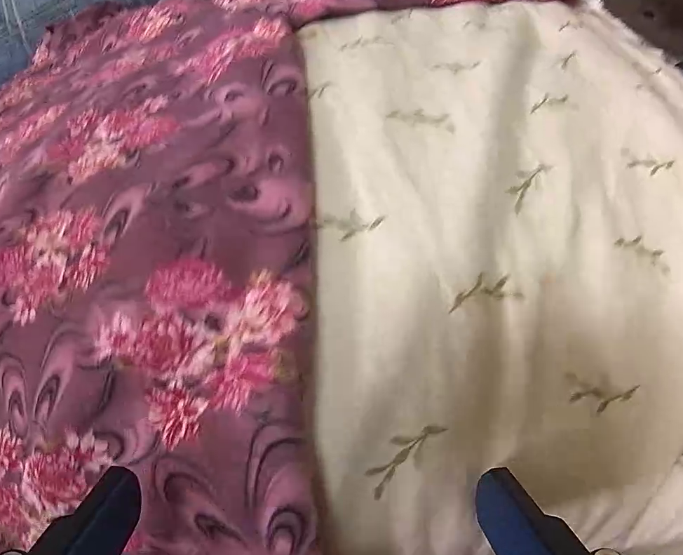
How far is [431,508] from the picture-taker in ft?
0.366

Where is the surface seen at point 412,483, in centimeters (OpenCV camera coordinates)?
(2.1, 5.8, 11.3)

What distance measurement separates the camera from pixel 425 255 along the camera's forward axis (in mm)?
138

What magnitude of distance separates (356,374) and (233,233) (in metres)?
0.062

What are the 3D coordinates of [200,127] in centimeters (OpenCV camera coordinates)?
(-5.8, -6.6, 17.2)

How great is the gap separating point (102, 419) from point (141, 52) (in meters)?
0.249

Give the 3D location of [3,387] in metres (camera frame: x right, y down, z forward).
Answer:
(-0.130, 0.037, 0.127)

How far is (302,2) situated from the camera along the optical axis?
0.769ft

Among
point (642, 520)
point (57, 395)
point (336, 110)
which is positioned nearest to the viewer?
point (642, 520)

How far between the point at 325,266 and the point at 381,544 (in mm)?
87

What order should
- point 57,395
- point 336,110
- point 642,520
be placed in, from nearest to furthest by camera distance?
point 642,520, point 57,395, point 336,110

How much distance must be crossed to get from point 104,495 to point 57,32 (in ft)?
1.602

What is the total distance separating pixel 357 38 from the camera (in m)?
0.209

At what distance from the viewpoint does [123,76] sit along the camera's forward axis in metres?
0.227

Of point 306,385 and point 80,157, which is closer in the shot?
point 306,385

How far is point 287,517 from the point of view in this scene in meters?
0.104

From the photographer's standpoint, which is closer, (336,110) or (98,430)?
(98,430)

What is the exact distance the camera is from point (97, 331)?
13.0cm

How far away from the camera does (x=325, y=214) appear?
0.147m

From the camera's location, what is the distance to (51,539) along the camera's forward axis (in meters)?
0.061

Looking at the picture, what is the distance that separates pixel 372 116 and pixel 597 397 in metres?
0.132

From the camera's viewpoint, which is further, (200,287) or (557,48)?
(557,48)

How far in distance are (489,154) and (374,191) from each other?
4.9cm
